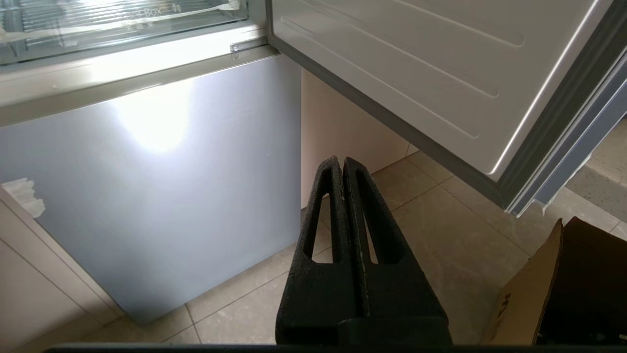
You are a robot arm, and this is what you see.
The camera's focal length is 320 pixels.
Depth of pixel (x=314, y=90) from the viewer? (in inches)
36.8 in

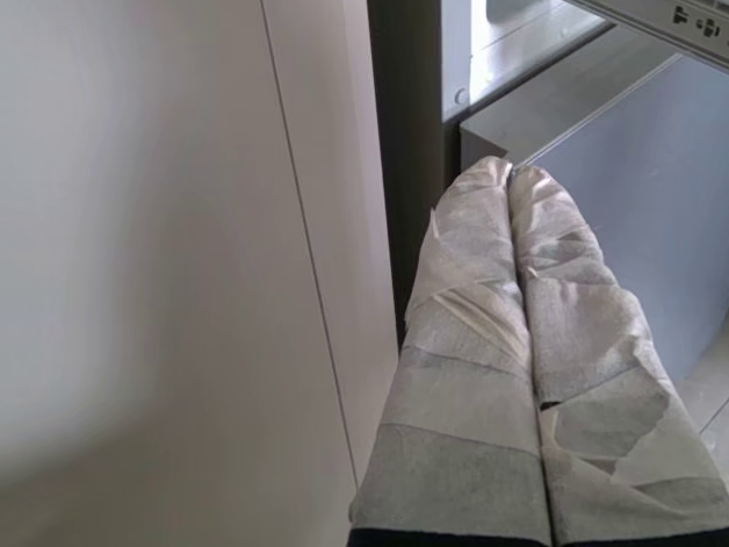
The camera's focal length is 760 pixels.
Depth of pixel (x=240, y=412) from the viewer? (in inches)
22.3 in

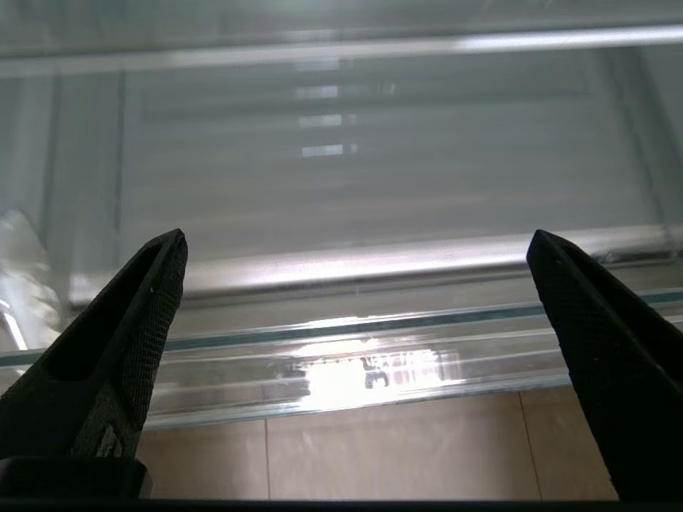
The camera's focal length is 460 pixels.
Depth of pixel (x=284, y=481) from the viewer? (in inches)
40.8 in

